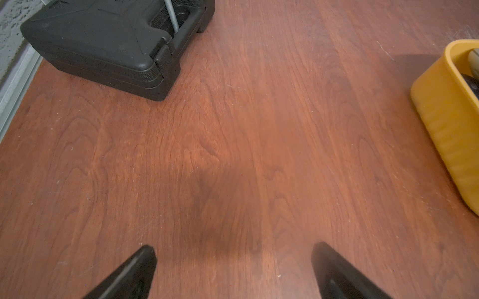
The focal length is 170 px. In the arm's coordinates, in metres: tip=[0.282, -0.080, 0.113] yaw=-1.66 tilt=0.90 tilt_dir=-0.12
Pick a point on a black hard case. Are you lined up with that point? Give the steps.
Black hard case: at (108, 41)
Going straight down, the gripper lands at: (232, 241)
Gap right in the image ~ -0.158 m
Gap up in the image ~ 0.213 m
Image right, in the arm's axes = (cos(yaw), sin(yaw)) = (cos(-1.66), sin(-1.66)) = (-0.089, -0.996)
Image up, in the arm's axes = (-sin(yaw), cos(yaw)) = (0.996, -0.089)
Move = gap right * image right + gap up * image up = -0.158 * (-0.089, -0.996) + 0.213 * (0.996, -0.089) = (0.226, 0.138) m
New position = tip + move = (0.282, -0.080) + (0.226, 0.138) = (0.508, 0.058) m
Distance to move = sqrt(0.226**2 + 0.138**2) = 0.265 m
Lined up (within 0.02 m)? 0.265 >= 0.02, so no
